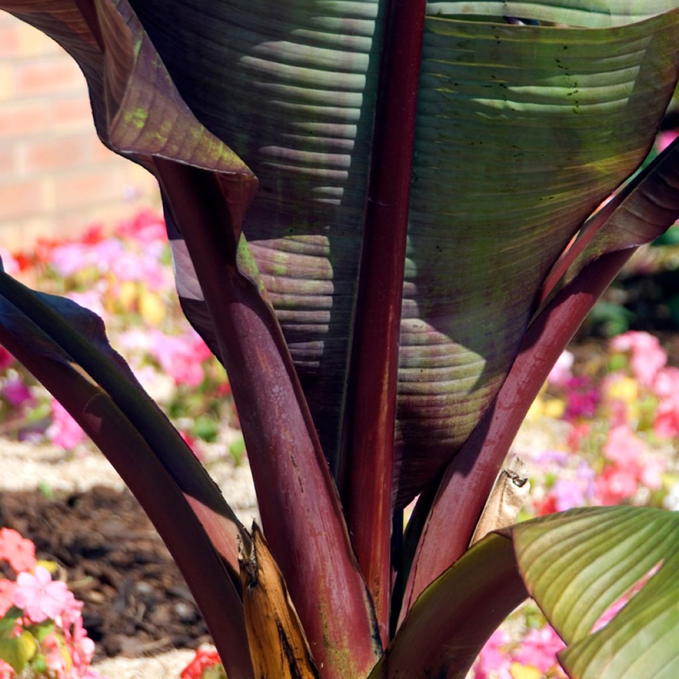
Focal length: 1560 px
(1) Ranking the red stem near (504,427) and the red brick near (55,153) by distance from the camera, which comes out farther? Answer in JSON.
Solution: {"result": "red brick"}
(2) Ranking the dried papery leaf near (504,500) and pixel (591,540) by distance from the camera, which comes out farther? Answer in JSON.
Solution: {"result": "dried papery leaf near (504,500)"}
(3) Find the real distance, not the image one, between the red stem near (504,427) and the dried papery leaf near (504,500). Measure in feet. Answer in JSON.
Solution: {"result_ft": 0.2}
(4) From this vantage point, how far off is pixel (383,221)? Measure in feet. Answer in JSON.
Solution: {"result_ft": 3.9}
